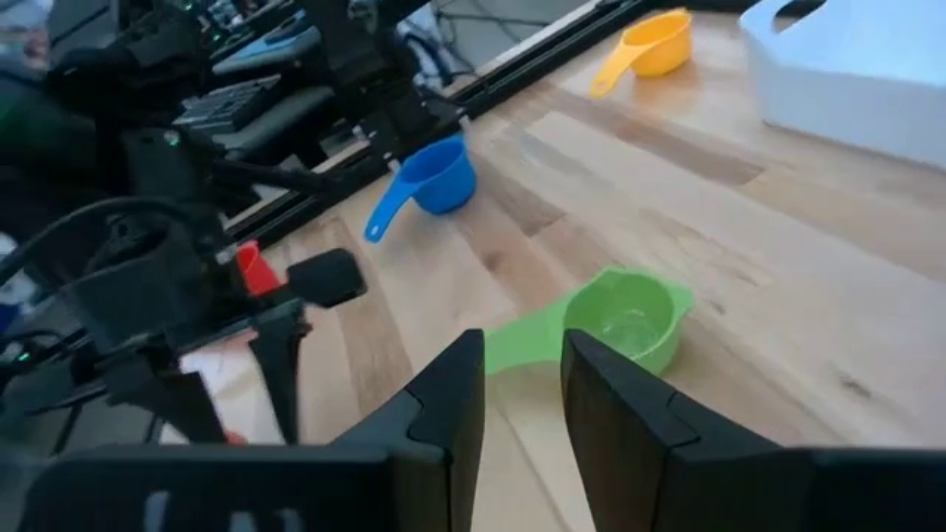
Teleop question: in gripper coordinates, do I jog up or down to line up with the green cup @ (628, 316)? Down.
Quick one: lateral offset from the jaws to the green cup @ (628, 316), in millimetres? Right by 78 millimetres.
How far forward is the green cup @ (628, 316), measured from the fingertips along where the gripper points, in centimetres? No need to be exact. About 17 centimetres.
